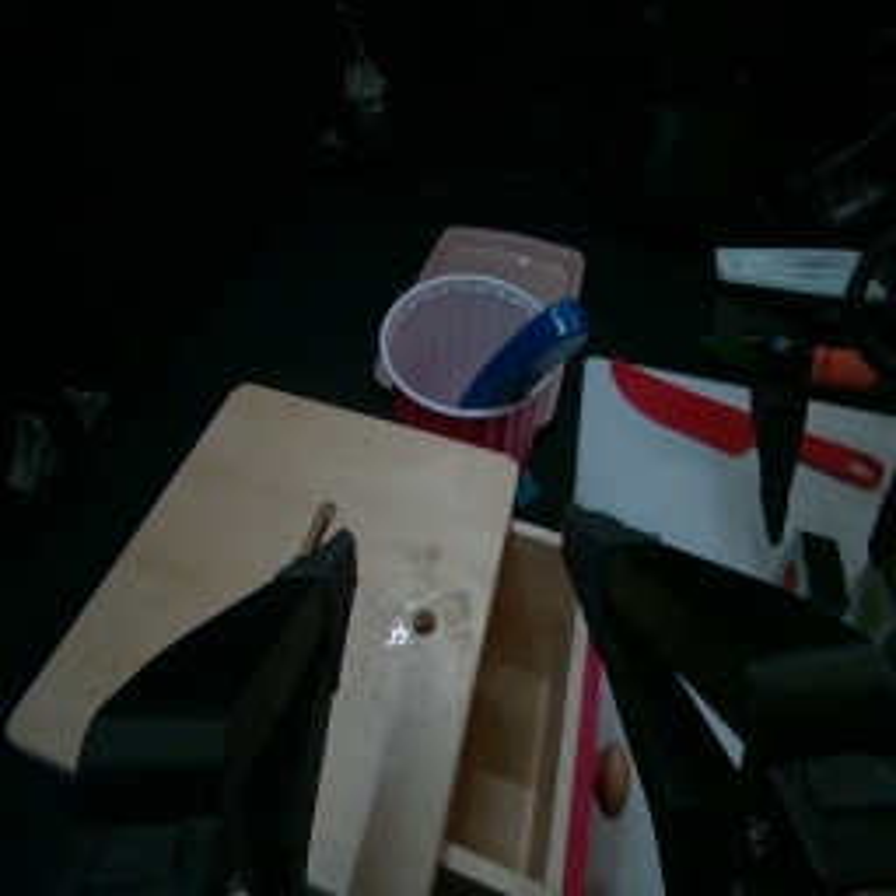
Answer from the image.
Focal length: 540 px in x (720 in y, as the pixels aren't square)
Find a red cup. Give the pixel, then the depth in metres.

(467, 351), 0.313m

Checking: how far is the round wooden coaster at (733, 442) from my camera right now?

No round wooden coaster in this image.

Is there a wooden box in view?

Yep.

